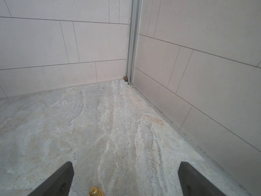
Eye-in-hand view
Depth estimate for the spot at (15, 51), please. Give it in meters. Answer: 0.309 m
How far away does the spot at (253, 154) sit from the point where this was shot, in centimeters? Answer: 21.7 cm
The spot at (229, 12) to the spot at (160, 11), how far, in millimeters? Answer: 181 mm
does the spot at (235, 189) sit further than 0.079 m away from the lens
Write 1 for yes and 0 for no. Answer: 1
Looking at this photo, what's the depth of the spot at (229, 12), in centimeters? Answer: 21.3 cm
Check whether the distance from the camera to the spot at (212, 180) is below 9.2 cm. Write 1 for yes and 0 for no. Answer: 0
